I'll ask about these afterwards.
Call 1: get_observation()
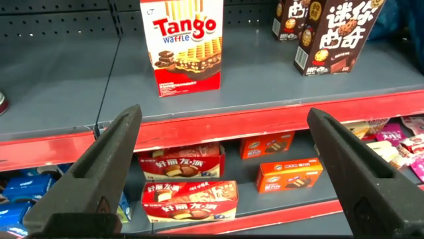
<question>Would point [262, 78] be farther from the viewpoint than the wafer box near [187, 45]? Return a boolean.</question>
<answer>true</answer>
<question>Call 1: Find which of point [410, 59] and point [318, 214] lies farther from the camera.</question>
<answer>I'd go with point [318, 214].</answer>
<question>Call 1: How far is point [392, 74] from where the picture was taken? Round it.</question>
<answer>Depth: 0.36 m.</answer>
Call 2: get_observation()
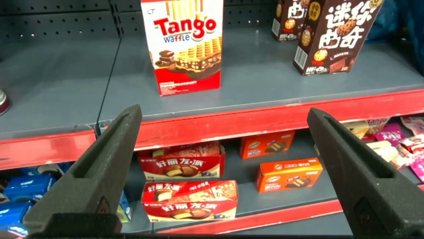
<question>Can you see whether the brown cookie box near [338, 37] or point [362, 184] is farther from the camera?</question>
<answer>My answer is the brown cookie box near [338, 37].</answer>
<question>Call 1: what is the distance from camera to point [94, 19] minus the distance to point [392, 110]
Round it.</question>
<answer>It's 0.09 m farther away.</answer>
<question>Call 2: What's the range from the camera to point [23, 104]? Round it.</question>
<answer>I'd say 0.31 m.</answer>
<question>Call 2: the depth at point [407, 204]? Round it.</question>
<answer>I'd estimate 0.07 m.</answer>
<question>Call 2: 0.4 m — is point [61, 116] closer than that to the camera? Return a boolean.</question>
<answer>true</answer>
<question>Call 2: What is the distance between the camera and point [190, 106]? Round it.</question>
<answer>It's 0.31 m away.</answer>
